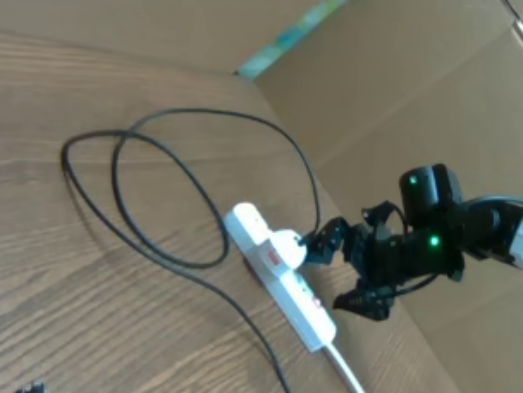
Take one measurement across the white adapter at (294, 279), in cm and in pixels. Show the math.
Real size ≈ 20.5 cm
Edges: (242, 203), (334, 337)
Apparent size = √((334 - 242)² + (337 - 203)²) = 163 px
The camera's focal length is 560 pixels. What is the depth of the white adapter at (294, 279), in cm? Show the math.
Distance from the camera = focal length · real size / apparent size = 560 · 20.5 / 163 = 70.4 cm
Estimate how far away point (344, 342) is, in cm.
78.9
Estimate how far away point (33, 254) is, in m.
0.44
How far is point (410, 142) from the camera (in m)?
1.03
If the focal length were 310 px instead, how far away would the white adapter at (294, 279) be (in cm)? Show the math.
Distance from the camera = focal length · real size / apparent size = 310 · 20.5 / 163 = 39.0 cm
